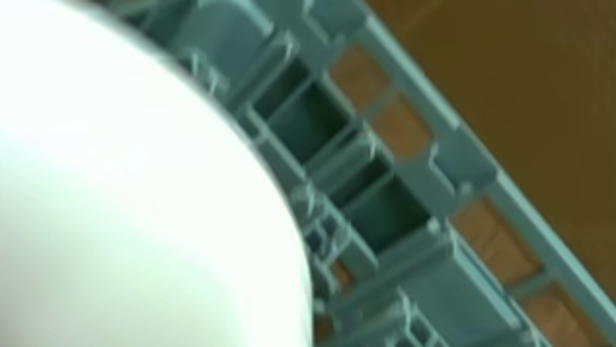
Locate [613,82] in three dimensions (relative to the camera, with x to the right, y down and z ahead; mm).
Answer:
(193, -57, 406)

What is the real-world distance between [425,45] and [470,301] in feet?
0.695

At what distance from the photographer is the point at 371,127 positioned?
313 mm

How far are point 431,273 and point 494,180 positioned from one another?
0.057 meters

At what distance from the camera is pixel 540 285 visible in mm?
304

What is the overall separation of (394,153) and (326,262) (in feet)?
0.217

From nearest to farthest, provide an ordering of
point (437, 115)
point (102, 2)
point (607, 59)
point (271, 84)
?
1. point (102, 2)
2. point (437, 115)
3. point (271, 84)
4. point (607, 59)

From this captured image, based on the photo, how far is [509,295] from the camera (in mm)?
313

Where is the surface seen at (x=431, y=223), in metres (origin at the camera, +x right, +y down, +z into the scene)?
(0.061, 0.025, 0.313)

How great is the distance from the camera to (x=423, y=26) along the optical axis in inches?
17.92

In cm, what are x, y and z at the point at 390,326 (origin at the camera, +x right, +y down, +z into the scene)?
(4.2, 7.9, 32.1)

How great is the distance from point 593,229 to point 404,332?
0.651ft

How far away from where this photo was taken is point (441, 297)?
12.59 inches

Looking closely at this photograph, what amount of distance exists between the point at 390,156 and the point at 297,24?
7.9cm

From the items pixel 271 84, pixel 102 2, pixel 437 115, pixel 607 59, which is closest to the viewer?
pixel 102 2

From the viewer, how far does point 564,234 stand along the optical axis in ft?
1.499

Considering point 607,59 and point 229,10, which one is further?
point 607,59

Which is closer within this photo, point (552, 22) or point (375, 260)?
point (375, 260)

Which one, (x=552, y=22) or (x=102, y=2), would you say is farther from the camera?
(x=552, y=22)

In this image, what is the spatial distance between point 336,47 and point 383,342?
0.149 m

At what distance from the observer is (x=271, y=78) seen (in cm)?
31.9

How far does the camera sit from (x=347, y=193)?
1.079 ft

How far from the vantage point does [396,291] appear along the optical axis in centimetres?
32.6
